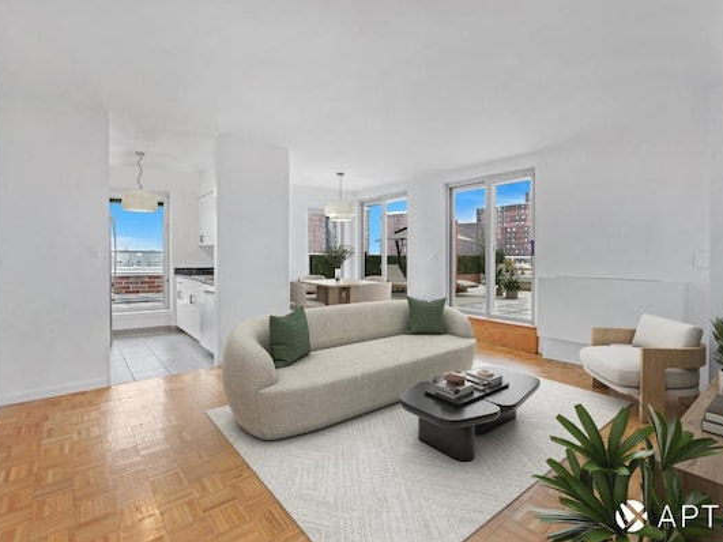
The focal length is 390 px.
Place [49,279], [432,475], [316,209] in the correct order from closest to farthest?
1. [432,475]
2. [49,279]
3. [316,209]

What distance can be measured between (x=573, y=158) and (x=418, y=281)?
307 cm

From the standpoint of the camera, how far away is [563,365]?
4.53 m

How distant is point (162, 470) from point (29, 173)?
2.89 m

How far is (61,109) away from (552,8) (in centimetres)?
404

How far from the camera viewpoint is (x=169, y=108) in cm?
367

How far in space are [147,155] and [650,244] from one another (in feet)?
20.5

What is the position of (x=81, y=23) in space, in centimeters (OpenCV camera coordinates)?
(-165, -146, 235)

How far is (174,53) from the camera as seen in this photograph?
8.77ft

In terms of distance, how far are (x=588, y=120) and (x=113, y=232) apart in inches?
267

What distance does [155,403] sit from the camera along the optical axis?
3399 mm

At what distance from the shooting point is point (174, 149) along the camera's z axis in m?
5.07

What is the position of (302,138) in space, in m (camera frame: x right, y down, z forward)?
(-0.67, -1.54, 4.55)

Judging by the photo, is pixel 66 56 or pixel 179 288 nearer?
pixel 66 56

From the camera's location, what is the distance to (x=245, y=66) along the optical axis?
111 inches

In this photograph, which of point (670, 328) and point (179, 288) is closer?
point (670, 328)

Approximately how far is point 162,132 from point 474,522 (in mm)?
4629

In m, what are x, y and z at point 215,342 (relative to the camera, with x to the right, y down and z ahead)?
(-1.64, 0.81, 4.49)

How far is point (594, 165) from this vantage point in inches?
176

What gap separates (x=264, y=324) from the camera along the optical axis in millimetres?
3285

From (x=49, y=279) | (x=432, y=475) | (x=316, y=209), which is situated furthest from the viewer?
(x=316, y=209)

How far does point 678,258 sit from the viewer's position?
3.83 metres

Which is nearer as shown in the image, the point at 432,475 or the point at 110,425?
the point at 432,475
